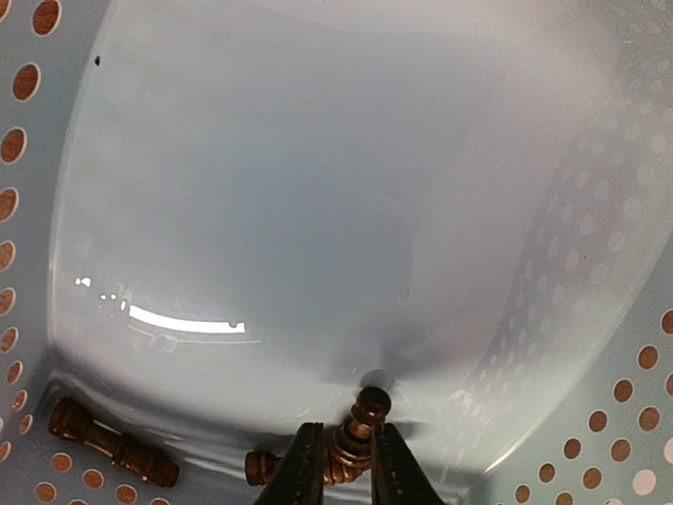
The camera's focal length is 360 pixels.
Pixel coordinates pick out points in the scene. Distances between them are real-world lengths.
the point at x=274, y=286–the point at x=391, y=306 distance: 3.2cm
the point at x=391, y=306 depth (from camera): 9.7cm
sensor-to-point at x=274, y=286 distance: 9.2cm
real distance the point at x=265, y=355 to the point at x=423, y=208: 6.0cm
